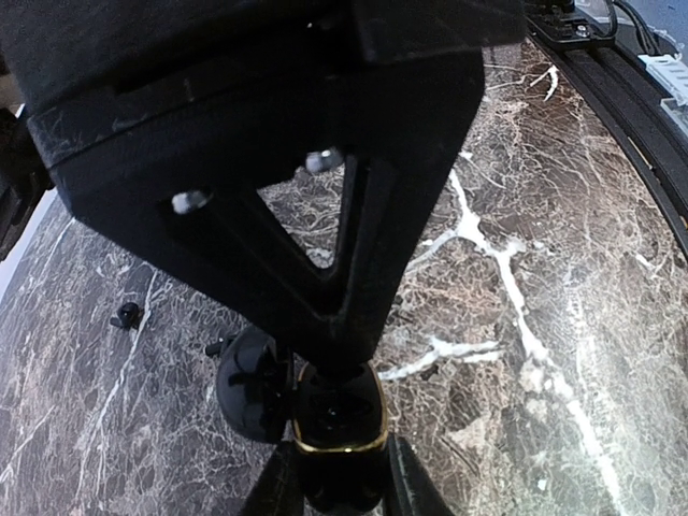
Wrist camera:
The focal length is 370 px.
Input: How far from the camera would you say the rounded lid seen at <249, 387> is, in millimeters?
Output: 79 mm
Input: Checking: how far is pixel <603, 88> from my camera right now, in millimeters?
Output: 205 mm
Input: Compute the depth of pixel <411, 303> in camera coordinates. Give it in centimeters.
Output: 17.2 cm
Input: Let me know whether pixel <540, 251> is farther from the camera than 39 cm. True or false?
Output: false
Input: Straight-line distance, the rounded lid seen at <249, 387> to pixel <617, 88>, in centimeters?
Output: 30.5 cm
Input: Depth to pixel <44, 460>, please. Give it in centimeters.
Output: 19.1 cm
